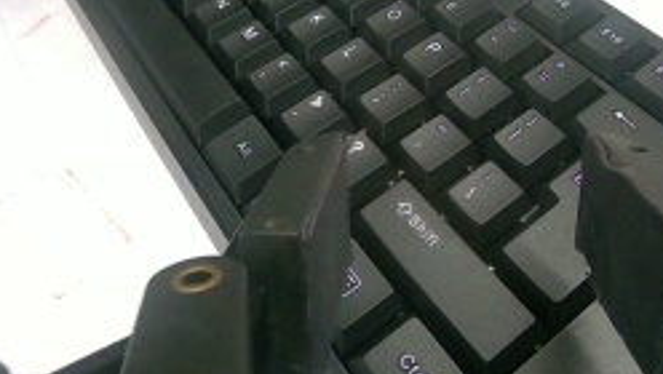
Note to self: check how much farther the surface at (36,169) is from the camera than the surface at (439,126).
0.046 m

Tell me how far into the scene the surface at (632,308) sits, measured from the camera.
0.078 m

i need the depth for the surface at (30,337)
0.161 m

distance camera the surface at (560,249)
0.124 m

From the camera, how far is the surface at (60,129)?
0.200 m

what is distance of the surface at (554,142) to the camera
0.137 m

